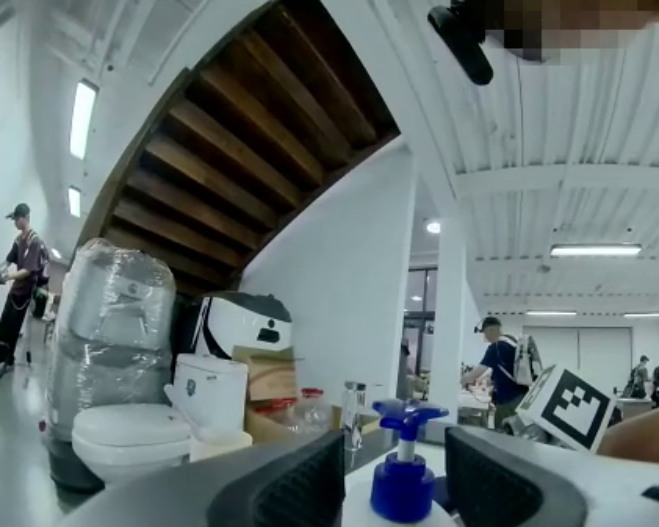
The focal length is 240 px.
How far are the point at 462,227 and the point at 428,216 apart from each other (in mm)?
939

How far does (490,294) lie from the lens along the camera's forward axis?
426.8 cm

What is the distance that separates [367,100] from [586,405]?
6.673ft

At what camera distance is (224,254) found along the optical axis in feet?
7.373

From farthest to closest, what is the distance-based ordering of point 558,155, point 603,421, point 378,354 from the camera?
point 558,155, point 378,354, point 603,421

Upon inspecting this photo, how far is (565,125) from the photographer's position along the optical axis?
1172mm

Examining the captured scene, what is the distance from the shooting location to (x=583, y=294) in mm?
3088

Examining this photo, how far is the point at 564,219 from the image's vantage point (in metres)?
1.918

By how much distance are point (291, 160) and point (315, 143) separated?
21.7cm

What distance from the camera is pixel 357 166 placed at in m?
2.082

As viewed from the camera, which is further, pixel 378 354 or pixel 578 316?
pixel 578 316

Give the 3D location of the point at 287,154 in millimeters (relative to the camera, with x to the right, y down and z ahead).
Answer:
(-320, -782, 1730)

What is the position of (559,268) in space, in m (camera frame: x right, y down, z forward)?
(3.607, -0.117, 2.674)

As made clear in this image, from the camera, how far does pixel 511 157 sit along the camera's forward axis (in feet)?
5.406

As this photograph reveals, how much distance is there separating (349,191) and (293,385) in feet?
4.986

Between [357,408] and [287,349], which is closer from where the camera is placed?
[357,408]

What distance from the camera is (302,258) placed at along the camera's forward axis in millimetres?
1977
